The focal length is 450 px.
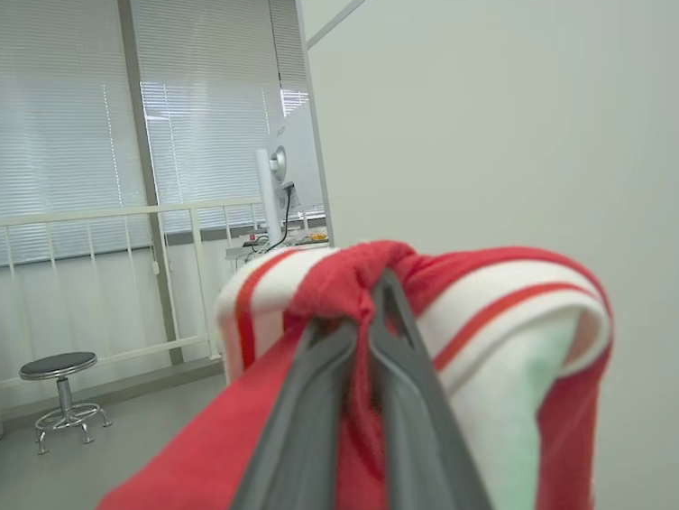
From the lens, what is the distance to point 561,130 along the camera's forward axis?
42.7 cm

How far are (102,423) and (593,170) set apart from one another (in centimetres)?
259.4

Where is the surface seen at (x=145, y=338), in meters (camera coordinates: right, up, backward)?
(-1.078, -0.466, -2.529)

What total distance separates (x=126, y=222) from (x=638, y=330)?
2663mm

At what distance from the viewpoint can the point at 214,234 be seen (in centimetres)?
263.7

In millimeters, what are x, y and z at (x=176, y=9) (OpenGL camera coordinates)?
(-923, 1394, -2542)

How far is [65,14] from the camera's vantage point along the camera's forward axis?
2.327 metres

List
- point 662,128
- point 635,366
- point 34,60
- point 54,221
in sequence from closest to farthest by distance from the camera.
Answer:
point 662,128
point 635,366
point 34,60
point 54,221

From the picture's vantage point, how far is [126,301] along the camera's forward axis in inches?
97.23

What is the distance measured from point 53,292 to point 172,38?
1.547 m

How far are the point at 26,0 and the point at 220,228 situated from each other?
147.1cm

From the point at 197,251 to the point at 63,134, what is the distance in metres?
0.904

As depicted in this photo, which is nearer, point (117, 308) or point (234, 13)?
point (117, 308)

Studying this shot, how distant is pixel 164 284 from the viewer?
2526 millimetres

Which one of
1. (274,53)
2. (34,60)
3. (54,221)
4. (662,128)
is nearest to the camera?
(662,128)

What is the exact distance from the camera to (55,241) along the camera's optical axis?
249.7cm

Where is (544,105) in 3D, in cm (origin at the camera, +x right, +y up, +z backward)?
(21.0, 15.4, -43.9)

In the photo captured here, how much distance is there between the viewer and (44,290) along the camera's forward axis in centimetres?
245.4

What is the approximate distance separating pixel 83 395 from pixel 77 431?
46.2 cm

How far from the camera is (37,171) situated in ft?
7.549

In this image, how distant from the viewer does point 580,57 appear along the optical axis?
0.401m

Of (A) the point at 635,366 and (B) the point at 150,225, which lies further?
(B) the point at 150,225
